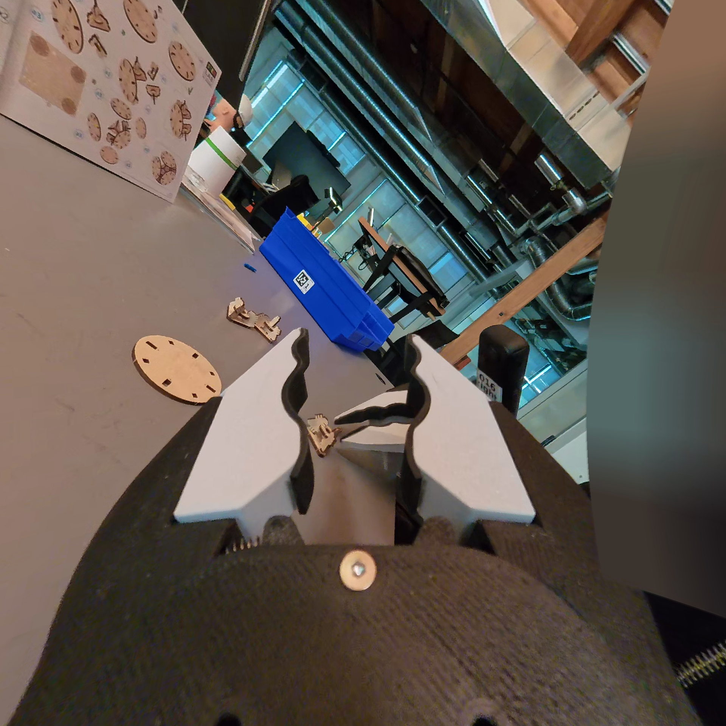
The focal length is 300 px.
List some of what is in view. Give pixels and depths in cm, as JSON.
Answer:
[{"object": "blue plastic bin", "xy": [326, 283], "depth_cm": 57.3}, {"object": "printed instruction sheet", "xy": [106, 86], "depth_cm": 27.5}]

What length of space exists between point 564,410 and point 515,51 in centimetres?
317.9

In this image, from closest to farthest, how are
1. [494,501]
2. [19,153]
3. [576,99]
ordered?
[494,501], [19,153], [576,99]

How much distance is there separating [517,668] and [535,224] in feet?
15.283

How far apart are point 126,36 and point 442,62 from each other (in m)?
4.603

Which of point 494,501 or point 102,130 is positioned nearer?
point 494,501

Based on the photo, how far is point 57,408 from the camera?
0.383 ft

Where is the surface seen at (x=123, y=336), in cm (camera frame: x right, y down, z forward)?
(-13.3, -1.5, 16.9)

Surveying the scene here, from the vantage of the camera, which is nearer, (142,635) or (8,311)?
(142,635)

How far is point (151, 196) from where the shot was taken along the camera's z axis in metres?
0.356

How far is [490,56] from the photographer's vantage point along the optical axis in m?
2.275

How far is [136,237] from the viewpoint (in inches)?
10.22

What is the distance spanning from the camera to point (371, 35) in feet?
13.973

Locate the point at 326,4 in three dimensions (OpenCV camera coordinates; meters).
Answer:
(-0.491, -4.871, 4.141)

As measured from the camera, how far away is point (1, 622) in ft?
0.241

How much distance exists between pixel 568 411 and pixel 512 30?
3287 mm

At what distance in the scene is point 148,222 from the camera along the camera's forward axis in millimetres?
300

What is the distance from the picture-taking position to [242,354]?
262mm
